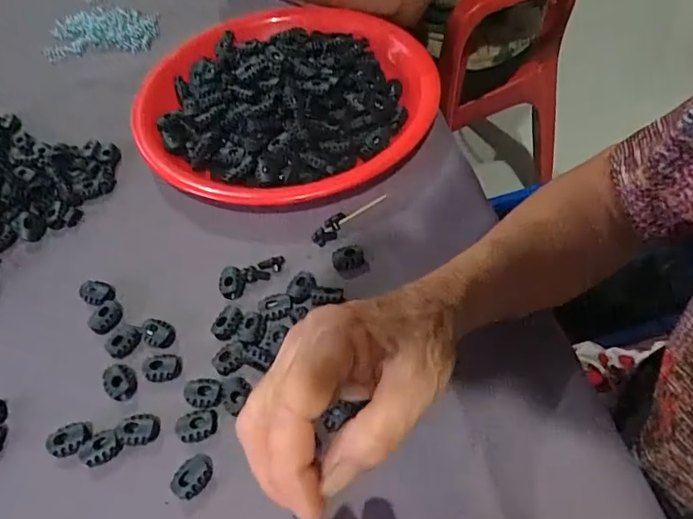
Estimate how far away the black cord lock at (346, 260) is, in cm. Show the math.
Endpoints: (331, 258), (364, 258)
True size ≈ 2.3 cm
Size in pixels = 364 - 331 = 33 px
Focal length ≈ 520 px
Distance = focal length × true size / size in pixels = 520 × 2.3 / 33 = 36.2 cm
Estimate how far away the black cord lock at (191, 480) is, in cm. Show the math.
Endpoints: (210, 457), (175, 495)
True size ≈ 2.8 cm
Size in pixels = √((210 - 175)² + (495 - 457)²) = 52 px
Distance = focal length × true size / size in pixels = 520 × 2.8 / 52 = 28.0 cm
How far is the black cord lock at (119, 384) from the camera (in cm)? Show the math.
Endpoints: (119, 363), (119, 401)
True size ≈ 2.3 cm
Size in pixels = 401 - 363 = 38 px
Distance = focal length × true size / size in pixels = 520 × 2.3 / 38 = 31.5 cm
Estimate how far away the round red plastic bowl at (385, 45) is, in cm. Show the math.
Endpoints: (136, 144), (436, 68)
True size ≈ 27.0 cm
Size in pixels = √((436 - 136)² + (144 - 68)²) = 309 px
Distance = focal length × true size / size in pixels = 520 × 27.0 / 309 = 45.4 cm
